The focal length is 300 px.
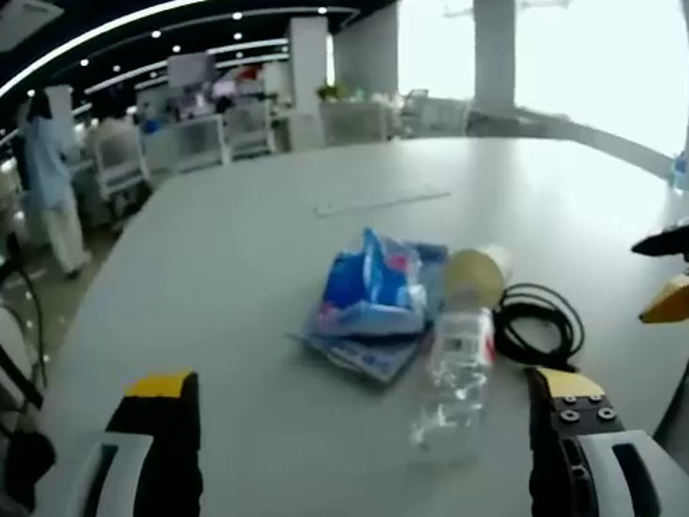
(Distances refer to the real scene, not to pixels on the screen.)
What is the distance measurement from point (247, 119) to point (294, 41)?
3152mm

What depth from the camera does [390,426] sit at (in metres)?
0.204

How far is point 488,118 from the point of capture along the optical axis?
2.267 meters

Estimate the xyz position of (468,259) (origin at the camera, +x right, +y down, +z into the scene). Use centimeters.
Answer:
(11.9, 0.2, 27.0)

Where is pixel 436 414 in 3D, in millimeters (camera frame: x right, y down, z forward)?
(61, 106, 176)

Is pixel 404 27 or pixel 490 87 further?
pixel 404 27

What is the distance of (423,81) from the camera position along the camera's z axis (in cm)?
337.3

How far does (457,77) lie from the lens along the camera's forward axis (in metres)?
2.803

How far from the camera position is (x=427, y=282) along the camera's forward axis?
34.2 centimetres

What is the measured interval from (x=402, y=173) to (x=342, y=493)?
0.717 metres

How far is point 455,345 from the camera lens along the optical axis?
204mm

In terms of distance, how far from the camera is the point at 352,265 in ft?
1.045

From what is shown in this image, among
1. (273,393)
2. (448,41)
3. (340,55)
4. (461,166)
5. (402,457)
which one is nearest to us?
(402,457)

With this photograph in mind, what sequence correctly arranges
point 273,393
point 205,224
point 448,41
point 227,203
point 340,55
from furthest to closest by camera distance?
point 340,55
point 448,41
point 227,203
point 205,224
point 273,393

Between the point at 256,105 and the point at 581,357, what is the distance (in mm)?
3046

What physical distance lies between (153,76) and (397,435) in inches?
283.91

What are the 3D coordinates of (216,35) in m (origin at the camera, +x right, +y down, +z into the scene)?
(-2.653, -4.390, 4.302)

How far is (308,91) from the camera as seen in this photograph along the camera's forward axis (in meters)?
4.914

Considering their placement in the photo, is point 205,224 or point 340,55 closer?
point 205,224

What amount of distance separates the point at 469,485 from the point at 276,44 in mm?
6920

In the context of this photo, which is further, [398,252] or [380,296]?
[398,252]

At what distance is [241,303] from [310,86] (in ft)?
18.350

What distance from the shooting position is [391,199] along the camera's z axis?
0.589 meters
